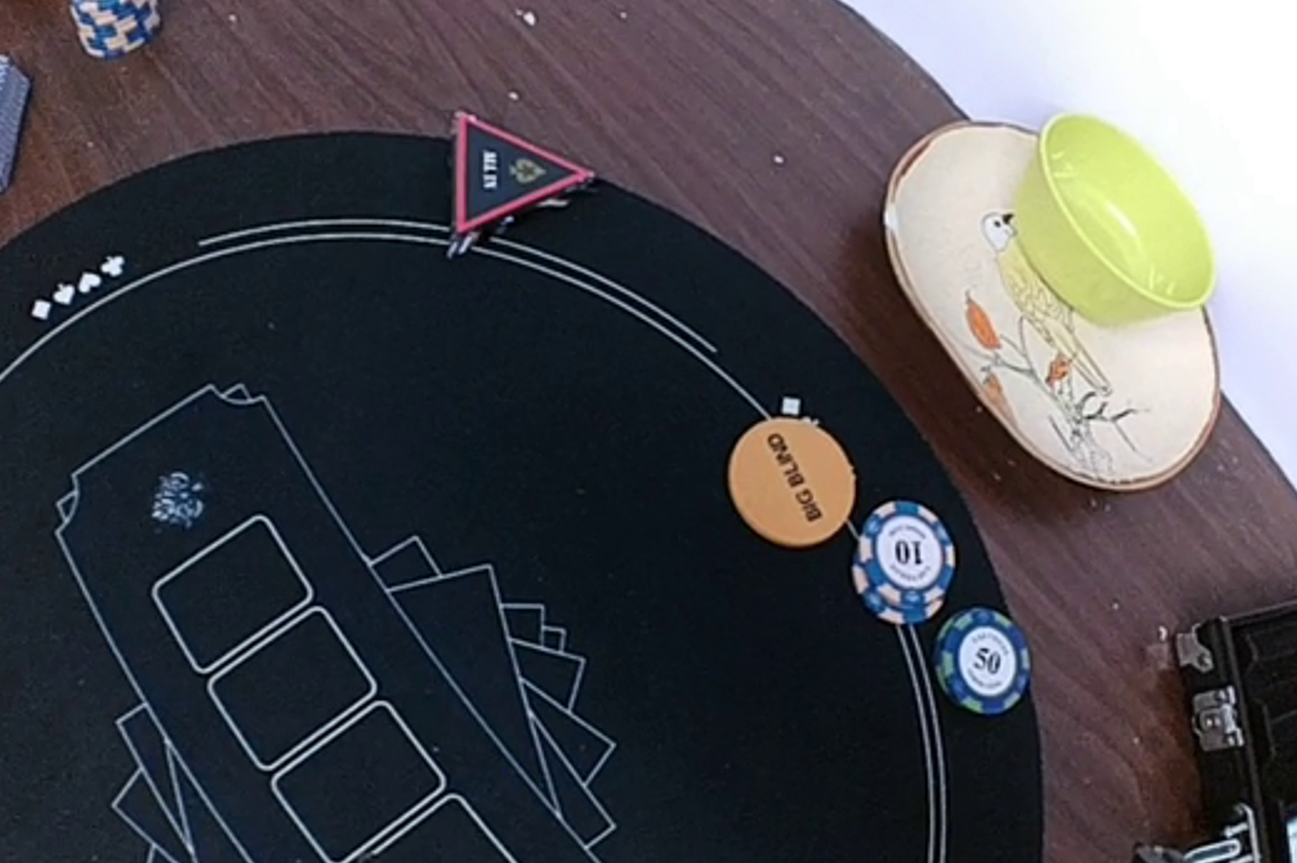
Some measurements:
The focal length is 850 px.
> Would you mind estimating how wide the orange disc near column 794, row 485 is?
49 mm
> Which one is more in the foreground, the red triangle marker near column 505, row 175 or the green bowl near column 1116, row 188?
the red triangle marker
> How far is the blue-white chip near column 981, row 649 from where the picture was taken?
306 mm
